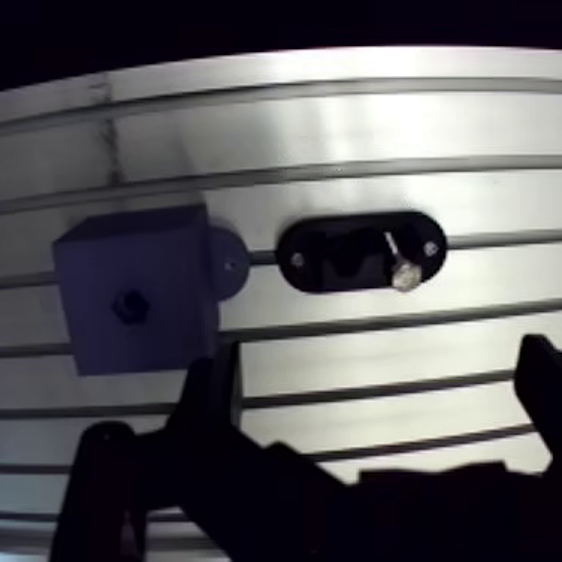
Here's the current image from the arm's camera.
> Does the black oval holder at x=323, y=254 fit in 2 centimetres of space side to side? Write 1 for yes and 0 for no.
0
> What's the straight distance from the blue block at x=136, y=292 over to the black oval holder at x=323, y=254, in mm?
113 millimetres
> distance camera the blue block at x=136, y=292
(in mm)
290 millimetres
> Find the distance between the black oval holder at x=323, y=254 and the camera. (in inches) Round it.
13 inches
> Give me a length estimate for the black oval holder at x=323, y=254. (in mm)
104 millimetres
